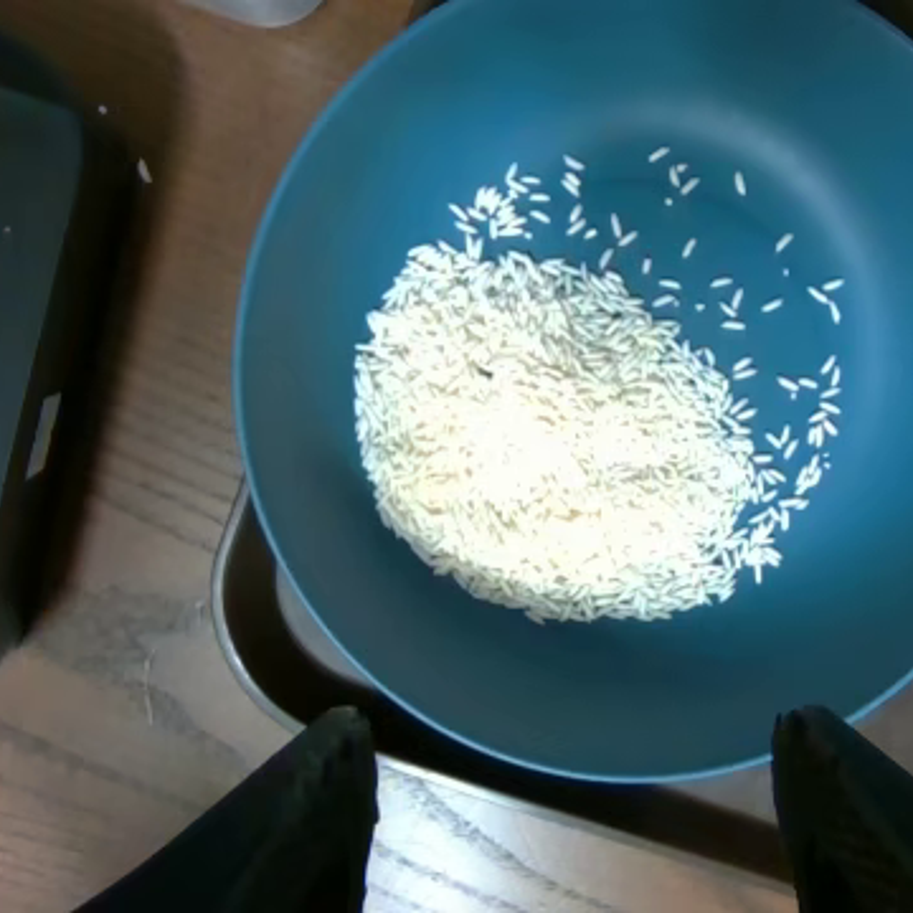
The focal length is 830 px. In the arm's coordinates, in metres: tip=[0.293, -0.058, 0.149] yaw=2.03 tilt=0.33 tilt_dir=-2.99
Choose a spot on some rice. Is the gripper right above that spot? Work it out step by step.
Rice: pixel (549, 445)
Spot straight below the gripper: (520, 506)
Error right in the picture ≈ 0.008 m
Error up in the picture ≈ 0.018 m
Picture right, in the arm's axes = (cos(yaw), sin(yaw)) = (cos(2.03), sin(2.03)) = (-0.443, 0.896)
Picture up, in the arm's axes = (-sin(yaw), cos(yaw)) = (-0.896, -0.443)
Move = error right × picture right + error up × picture up = 0.008 × (-0.443, 0.896) + 0.018 × (-0.896, -0.443) = (-0.020, -0.001) m
Goal = tip + move = (0.293, -0.058) + (-0.020, -0.001) = (0.273, -0.059) m
Distance to move = √((-0.020)² + (-0.001)²) = 0.02002 m
Lined up (within 0.02 m)? 0.02002 ≥ 0.02, so no
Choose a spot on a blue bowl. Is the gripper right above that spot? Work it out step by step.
Blue bowl: pixel (904, 303)
Spot straight below the gripper: (520, 506)
Error right in the picture ≈ 0.108 m
Error up in the picture ≈ 0.060 m
Picture right, in the arm's axes = (cos(yaw), sin(yaw)) = (cos(2.03), sin(2.03)) = (-0.443, 0.896)
Picture up, in the arm's axes = (-sin(yaw), cos(yaw)) = (-0.896, -0.443)
Move = error right × picture right + error up × picture up = 0.108 × (-0.443, 0.896) + 0.060 × (-0.896, -0.443) = (-0.102, 0.070) m
Goal = tip + move = (0.293, -0.058) + (-0.102, 0.070) = (0.191, 0.012) m
Distance to move = √((-0.102)² + 0.070²) = 0.124 m
Lined up (within 0.02 m)? 0.124 ≥ 0.02, so no
